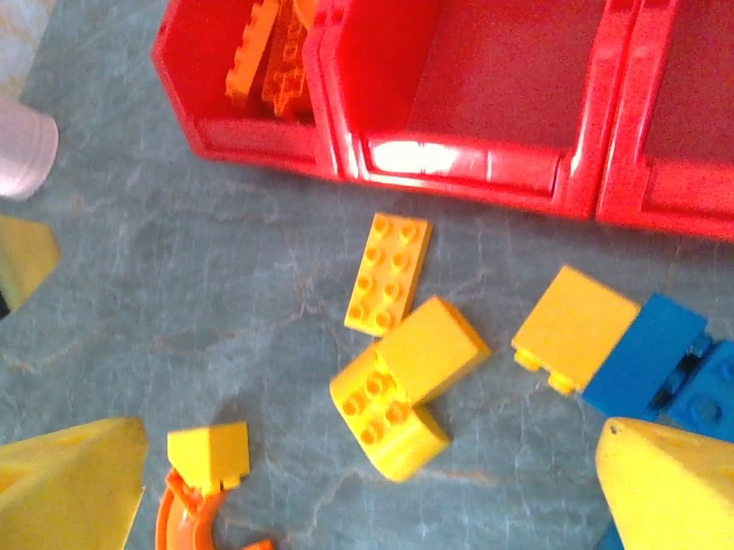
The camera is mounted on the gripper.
The blue brick at pixel (645,354) is positioned to the gripper's right.
The off-center distance of the yellow flat brick at pixel (389,276) from the gripper centerline is 9 millimetres right.
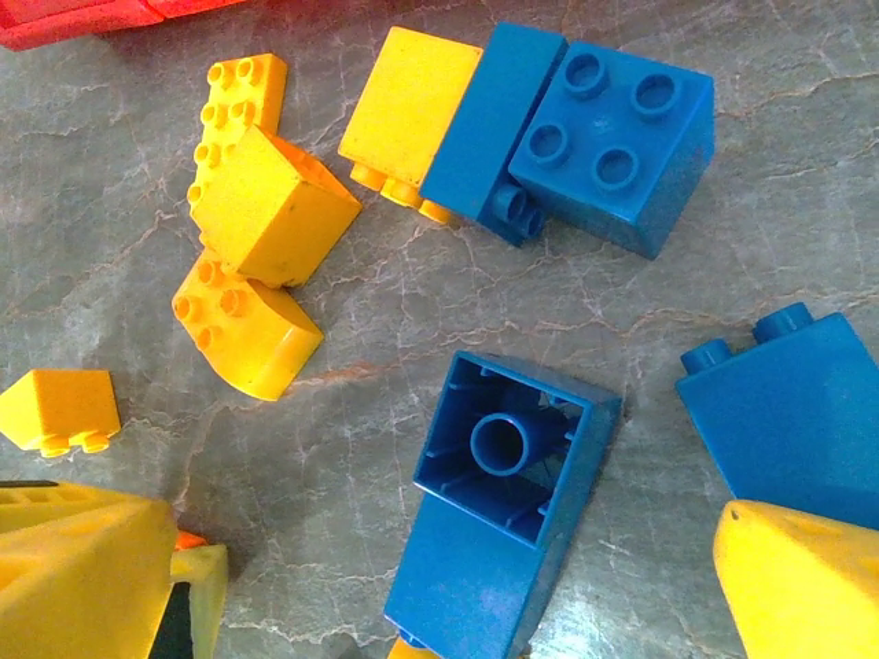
The upturned blue brick at pixel (503,467) is positioned to the gripper's right.
